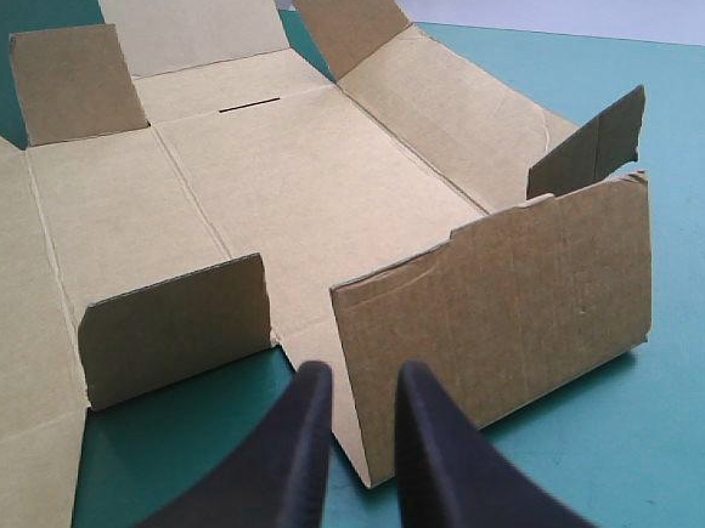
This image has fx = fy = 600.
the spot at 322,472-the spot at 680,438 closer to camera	the spot at 322,472
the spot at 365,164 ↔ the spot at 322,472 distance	39cm
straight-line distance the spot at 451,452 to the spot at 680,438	27cm
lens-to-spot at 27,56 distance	46cm
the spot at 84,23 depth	69cm
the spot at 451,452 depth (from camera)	9cm
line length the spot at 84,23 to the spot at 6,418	54cm
